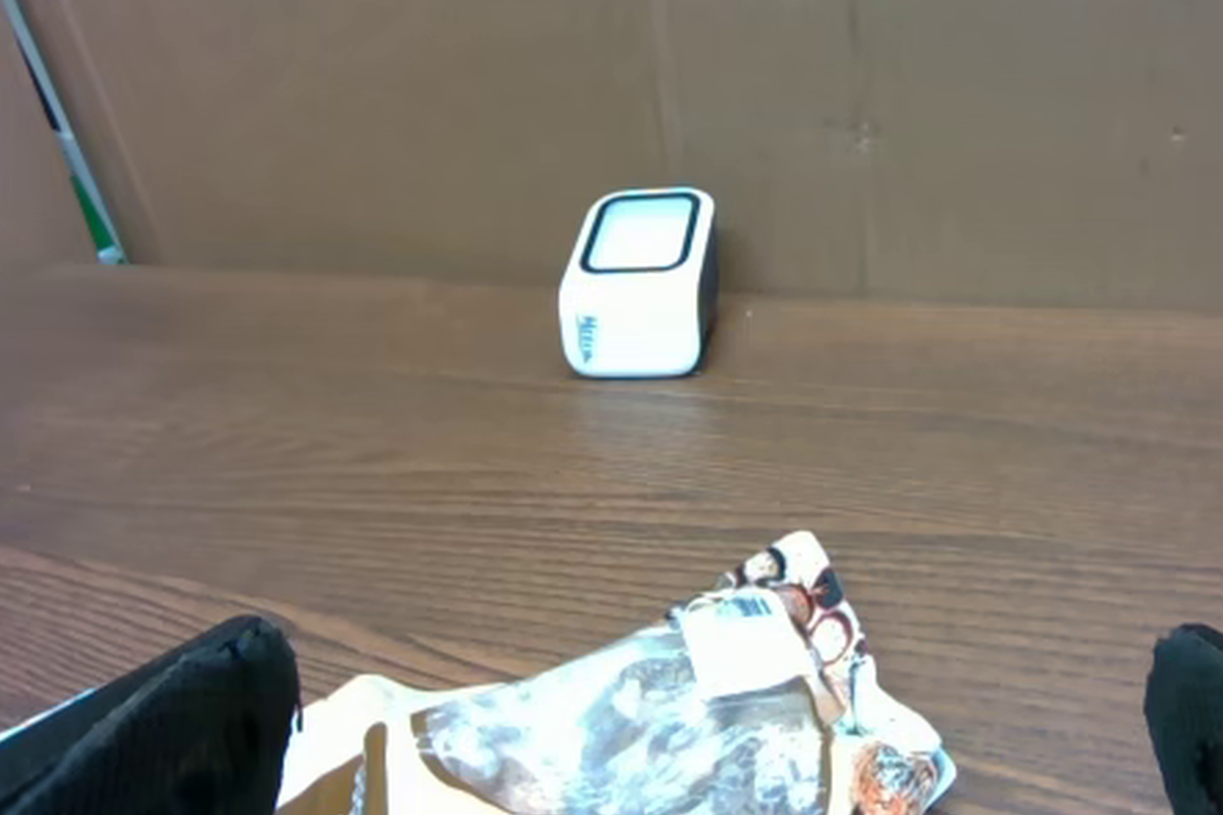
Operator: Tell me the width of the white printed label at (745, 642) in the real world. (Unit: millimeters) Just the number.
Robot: 37
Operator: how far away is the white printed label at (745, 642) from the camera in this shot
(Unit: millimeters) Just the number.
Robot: 309
